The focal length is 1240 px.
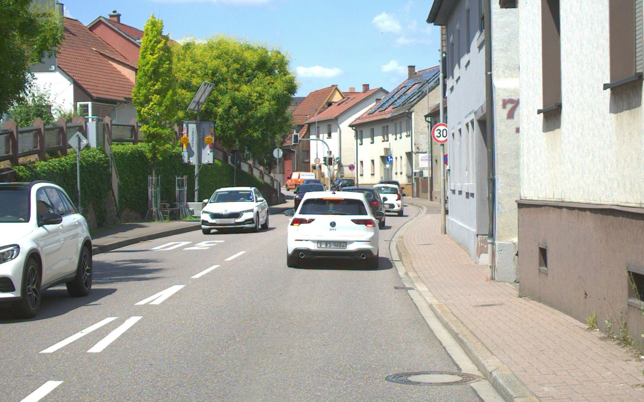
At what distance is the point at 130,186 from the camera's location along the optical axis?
145ft

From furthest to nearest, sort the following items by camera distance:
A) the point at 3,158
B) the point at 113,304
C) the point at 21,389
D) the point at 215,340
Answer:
the point at 3,158, the point at 113,304, the point at 215,340, the point at 21,389

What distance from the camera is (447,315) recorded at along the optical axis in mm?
14755

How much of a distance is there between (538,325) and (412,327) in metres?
1.56

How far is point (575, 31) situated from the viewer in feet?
43.4

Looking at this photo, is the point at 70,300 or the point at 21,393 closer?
the point at 21,393

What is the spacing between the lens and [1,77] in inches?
838

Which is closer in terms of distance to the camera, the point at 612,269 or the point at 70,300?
the point at 612,269

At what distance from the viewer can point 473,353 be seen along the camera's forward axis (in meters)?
11.7

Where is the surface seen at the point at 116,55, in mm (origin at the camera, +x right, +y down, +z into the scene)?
(-11760, -8308, 70960)

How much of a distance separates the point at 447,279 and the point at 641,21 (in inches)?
407

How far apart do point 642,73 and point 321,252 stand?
11.8 meters

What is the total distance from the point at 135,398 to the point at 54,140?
2404cm

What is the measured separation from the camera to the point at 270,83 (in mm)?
61311

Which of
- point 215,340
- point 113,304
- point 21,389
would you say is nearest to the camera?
point 21,389

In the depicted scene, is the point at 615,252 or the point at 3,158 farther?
the point at 3,158

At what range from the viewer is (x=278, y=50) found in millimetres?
63467

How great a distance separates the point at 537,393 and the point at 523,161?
1120 cm

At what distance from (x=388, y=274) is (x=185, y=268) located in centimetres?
402

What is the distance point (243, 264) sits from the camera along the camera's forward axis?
24.2 m

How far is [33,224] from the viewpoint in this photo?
1550cm

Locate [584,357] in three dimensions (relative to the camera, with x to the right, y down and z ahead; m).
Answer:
(2.23, 1.32, 10.46)

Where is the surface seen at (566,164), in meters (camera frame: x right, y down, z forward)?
(2.74, -0.40, 13.84)
